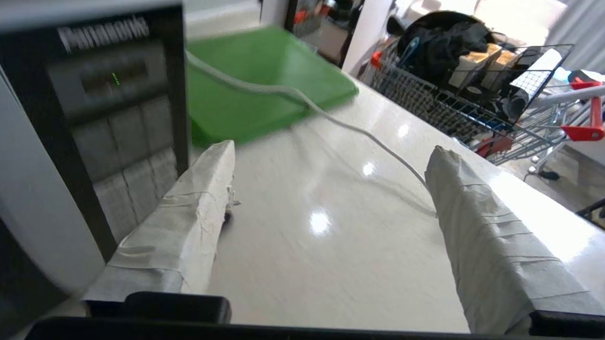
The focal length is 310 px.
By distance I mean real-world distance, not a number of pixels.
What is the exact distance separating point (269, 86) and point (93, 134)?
0.412 meters

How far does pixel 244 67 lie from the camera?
2.016 feet

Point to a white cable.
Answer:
(329, 115)

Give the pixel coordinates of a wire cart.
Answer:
[474,92]

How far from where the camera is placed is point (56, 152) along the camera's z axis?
0.180m

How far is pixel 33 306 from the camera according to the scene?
0.766ft

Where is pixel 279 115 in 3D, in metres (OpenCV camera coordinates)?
(-0.039, -0.093, 0.536)

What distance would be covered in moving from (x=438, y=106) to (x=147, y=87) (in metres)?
1.066

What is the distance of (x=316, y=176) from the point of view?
495mm

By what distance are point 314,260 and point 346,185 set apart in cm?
14.5

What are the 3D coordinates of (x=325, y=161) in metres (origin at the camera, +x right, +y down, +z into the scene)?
(0.038, -0.014, 0.522)

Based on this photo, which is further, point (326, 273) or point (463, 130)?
point (463, 130)

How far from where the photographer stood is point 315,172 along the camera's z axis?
19.75 inches

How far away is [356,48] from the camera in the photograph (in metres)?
1.621

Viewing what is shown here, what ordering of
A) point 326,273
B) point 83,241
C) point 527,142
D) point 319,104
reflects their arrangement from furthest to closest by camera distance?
point 527,142, point 319,104, point 326,273, point 83,241

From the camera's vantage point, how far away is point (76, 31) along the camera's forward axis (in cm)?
15.7

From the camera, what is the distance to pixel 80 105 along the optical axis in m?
0.180

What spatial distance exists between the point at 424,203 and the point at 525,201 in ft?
0.771

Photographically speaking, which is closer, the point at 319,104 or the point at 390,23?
the point at 319,104
